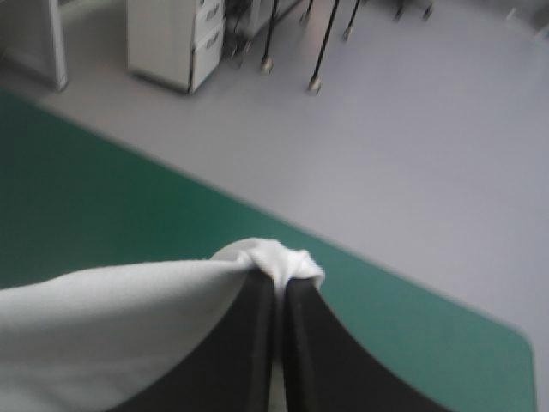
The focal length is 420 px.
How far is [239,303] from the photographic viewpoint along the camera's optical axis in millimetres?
96

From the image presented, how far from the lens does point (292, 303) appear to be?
0.096m

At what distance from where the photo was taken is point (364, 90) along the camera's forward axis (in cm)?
265.1

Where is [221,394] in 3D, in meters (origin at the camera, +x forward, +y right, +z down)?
(0.063, -0.008, 0.031)

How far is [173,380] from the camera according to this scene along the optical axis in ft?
0.219

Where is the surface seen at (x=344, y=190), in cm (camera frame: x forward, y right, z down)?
(190.8, 32.0, 2.2)

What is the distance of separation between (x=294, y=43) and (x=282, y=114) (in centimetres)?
93.0

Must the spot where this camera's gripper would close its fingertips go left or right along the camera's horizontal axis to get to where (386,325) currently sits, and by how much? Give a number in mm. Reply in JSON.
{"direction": "right", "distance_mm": 177}

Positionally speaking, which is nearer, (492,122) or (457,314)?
(457,314)

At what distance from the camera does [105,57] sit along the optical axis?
7.812 ft

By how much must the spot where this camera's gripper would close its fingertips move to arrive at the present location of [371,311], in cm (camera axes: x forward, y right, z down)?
(56.6, 15.6, 17.0)

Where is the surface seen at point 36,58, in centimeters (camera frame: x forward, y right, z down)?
(212.2, -117.5, -63.2)

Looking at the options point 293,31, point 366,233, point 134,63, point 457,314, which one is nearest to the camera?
point 457,314

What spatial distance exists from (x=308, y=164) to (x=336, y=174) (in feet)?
0.463

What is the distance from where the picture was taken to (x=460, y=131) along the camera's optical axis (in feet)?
8.173

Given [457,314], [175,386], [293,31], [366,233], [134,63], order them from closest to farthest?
[175,386], [457,314], [366,233], [134,63], [293,31]

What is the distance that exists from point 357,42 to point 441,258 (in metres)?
2.010

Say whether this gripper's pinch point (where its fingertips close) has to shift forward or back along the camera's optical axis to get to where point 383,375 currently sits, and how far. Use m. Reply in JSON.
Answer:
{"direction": "back", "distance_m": 0.053}

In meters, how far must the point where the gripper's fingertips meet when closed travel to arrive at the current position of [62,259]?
0.601

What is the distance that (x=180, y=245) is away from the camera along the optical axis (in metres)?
0.687

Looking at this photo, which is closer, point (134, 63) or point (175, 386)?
point (175, 386)

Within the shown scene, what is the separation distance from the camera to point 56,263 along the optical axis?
62.2 cm

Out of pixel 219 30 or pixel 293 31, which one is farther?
pixel 293 31

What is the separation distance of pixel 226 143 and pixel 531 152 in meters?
1.770

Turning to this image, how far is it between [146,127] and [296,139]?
0.726 m

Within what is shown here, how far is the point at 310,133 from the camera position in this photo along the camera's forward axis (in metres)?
2.195
